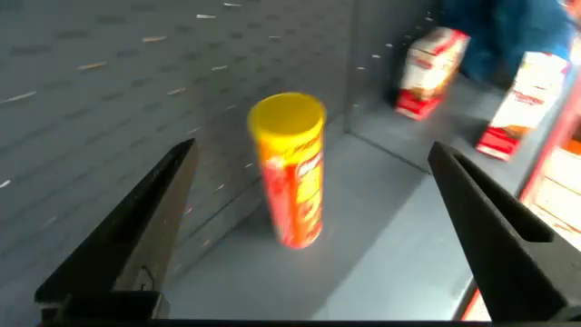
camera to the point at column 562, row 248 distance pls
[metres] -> 0.073 m
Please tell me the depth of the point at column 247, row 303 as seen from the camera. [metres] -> 0.365 m
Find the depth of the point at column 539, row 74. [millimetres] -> 411 mm
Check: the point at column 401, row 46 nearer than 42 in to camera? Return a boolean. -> true
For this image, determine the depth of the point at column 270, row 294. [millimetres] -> 371 mm
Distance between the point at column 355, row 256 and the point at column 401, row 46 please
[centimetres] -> 39.8 cm
